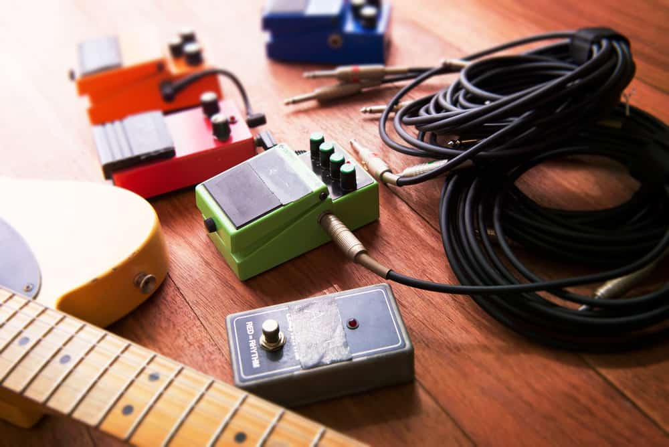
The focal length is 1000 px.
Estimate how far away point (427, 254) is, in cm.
73.2
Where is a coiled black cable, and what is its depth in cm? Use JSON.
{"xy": [511, 100], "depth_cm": 72.2}
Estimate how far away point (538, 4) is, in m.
0.993
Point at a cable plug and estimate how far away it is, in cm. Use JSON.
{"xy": [360, 72], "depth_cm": 86.9}
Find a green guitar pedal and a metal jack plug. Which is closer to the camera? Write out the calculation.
Green guitar pedal: pixel (283, 203), depth ≈ 70.0 cm
Metal jack plug: pixel (332, 92), depth ≈ 87.3 cm
Depths: 70.0 < 87.3
Closer to the camera: green guitar pedal
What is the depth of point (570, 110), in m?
0.718
